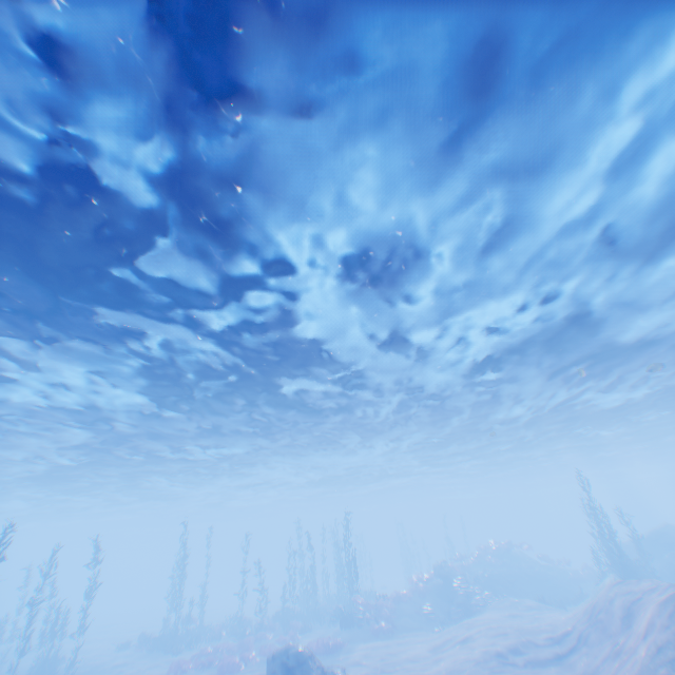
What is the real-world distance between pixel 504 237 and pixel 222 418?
17.9 meters

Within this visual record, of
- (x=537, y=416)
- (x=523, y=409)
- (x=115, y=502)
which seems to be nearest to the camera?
(x=523, y=409)

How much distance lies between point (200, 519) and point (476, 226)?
81.0 meters

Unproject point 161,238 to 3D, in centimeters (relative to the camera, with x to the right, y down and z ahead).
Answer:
(-461, -259, 886)

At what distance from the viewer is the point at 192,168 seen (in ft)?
24.1

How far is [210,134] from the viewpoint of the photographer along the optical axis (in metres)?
6.79

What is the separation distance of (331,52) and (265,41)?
1.12 m

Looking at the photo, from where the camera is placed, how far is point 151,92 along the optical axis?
20.0 ft

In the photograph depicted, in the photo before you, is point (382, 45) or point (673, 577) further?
point (673, 577)

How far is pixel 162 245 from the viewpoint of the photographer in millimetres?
9039

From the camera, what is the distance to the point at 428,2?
539 centimetres

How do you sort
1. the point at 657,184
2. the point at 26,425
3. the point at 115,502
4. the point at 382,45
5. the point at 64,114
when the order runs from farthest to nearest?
the point at 115,502
the point at 26,425
the point at 657,184
the point at 64,114
the point at 382,45

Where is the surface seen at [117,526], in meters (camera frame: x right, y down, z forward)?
(-45.08, 38.81, 69.19)

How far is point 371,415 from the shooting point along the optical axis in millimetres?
22547

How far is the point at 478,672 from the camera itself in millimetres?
13953

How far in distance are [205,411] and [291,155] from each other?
16158 millimetres

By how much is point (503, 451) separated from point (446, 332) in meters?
29.6

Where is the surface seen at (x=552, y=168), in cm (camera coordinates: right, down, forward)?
(514, -406, 809)

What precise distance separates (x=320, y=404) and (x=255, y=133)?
15.5m

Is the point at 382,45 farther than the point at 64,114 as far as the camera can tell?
No

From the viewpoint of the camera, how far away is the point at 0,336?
1184 centimetres

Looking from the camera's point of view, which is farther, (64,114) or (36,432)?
(36,432)

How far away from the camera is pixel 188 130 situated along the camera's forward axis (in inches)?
263
